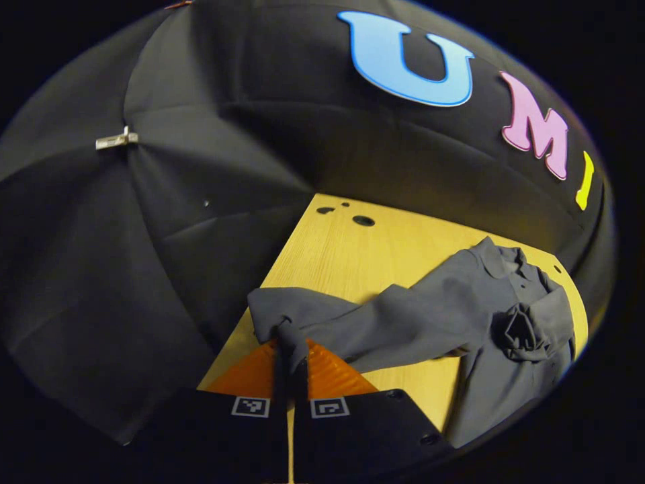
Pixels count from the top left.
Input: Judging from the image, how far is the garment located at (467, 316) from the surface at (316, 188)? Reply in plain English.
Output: Best guess: 49.3cm.
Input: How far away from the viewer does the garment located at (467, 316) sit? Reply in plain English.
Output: About 24.5cm from the camera.
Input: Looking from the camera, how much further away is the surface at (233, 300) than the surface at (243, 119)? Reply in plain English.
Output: Estimated 18.3cm.
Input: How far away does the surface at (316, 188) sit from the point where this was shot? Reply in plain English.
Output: The surface at (316, 188) sits about 57.3cm away.
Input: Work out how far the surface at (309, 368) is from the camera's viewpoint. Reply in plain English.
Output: The depth is 9.5cm.
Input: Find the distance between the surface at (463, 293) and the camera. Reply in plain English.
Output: Close to 28.0cm.
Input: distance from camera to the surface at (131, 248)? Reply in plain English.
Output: It's roughly 31.8cm from the lens.
